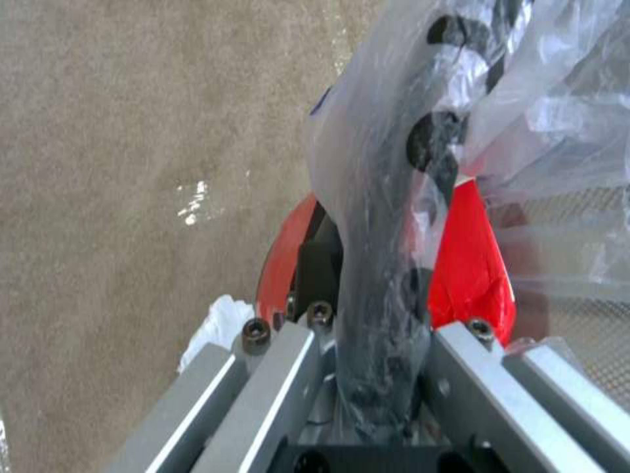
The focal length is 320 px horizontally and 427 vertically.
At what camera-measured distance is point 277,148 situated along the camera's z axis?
1.703ft

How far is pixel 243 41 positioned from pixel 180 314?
338mm

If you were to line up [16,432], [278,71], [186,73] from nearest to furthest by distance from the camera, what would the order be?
1. [16,432]
2. [186,73]
3. [278,71]

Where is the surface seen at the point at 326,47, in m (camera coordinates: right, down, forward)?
(0.024, -0.260, 0.589)

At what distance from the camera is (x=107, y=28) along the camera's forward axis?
1.477 feet

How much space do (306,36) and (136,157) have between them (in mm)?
327

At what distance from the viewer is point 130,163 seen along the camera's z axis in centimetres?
43.2

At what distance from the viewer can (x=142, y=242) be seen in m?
0.423

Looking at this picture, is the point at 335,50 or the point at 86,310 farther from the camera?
the point at 335,50

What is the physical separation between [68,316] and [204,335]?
0.159 metres

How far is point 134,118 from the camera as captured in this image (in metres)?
0.444

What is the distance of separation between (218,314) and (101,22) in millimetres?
351

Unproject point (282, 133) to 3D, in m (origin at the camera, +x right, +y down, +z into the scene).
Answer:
(-0.051, -0.126, 0.527)

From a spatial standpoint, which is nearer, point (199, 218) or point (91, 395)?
point (91, 395)

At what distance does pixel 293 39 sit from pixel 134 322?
423mm

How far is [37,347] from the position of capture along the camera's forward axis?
1.201ft

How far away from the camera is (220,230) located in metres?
0.464

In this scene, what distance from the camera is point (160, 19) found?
481 mm

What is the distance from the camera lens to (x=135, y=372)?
398mm

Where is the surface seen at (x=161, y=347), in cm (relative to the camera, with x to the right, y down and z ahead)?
(-19.7, 10.7, 41.2)

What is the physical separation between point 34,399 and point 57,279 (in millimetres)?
102

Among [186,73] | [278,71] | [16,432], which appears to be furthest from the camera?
[278,71]
